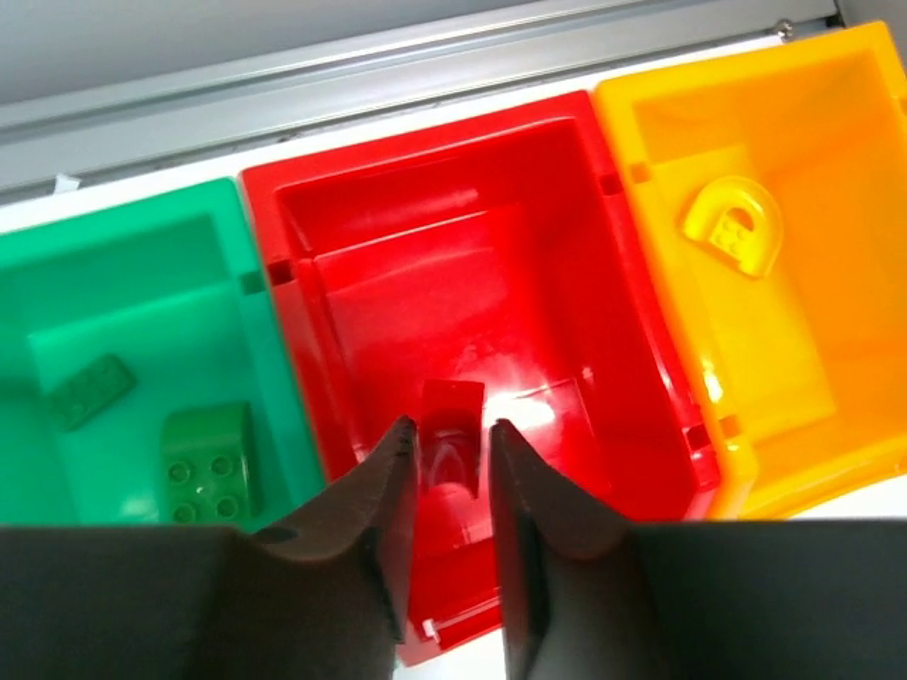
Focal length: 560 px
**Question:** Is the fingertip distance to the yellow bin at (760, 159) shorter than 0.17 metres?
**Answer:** Nope

